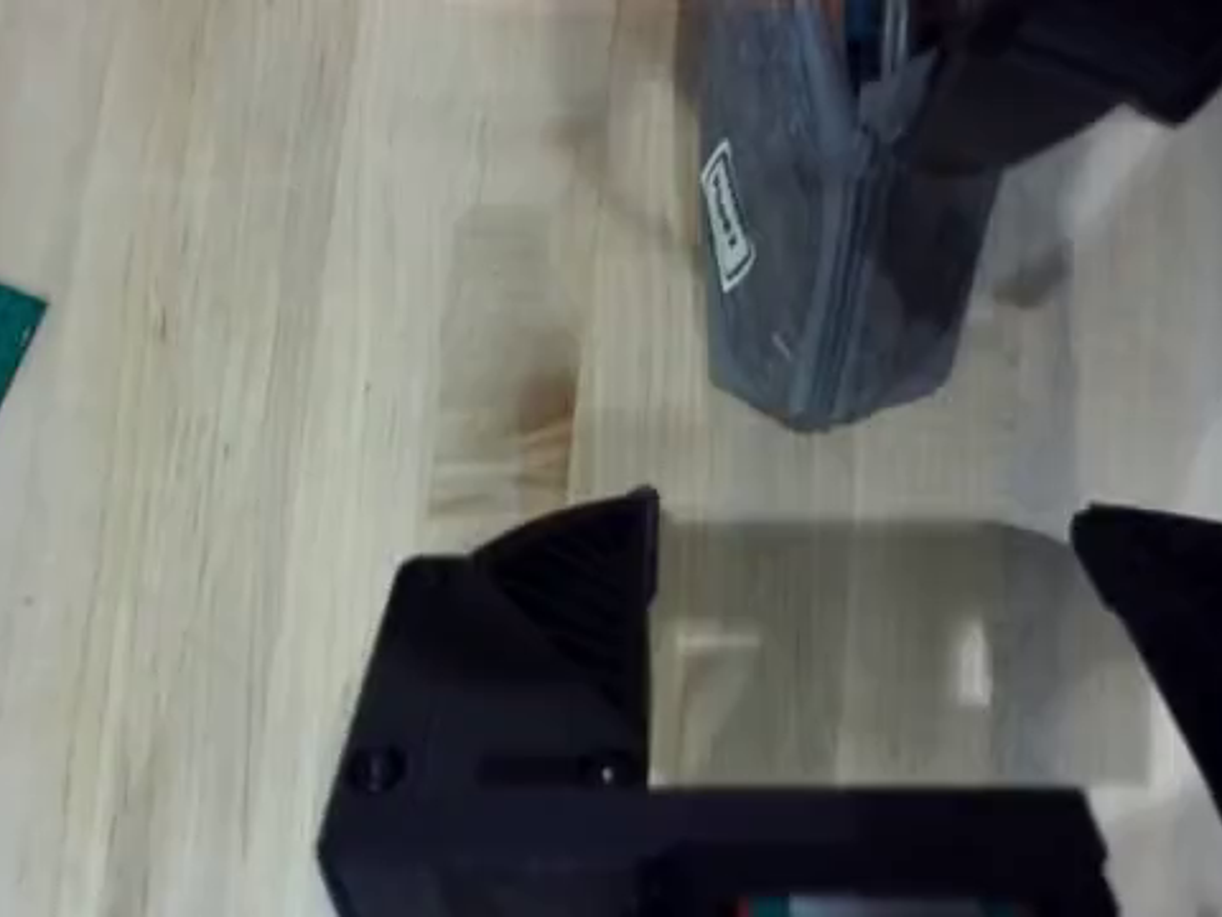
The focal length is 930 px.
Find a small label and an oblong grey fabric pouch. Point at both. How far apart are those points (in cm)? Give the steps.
Small label: pixel (726, 217), depth: about 27.1 cm
Oblong grey fabric pouch: pixel (846, 233), depth: about 21.8 cm
Gap across the image: about 3.0 cm
Depth gap = 27.1 - 21.8 = 5.3 cm
Straight-line distance = sqrt(gap across the image^2 + depth gap^2) = sqrt(3.0^2 + 5.3^2) = 6.1 cm
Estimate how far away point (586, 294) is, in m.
0.310
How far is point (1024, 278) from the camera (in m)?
0.300
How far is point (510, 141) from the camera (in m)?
0.320
